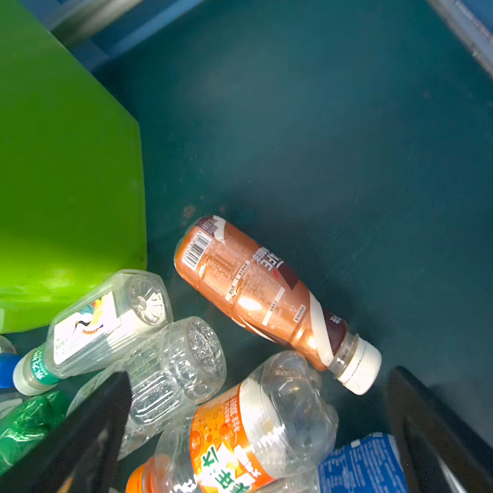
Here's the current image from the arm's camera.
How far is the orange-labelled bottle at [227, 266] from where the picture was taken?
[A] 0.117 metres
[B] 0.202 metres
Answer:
B
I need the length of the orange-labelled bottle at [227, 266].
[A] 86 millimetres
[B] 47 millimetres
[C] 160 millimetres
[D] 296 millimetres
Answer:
C
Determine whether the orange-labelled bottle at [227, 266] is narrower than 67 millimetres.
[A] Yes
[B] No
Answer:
A
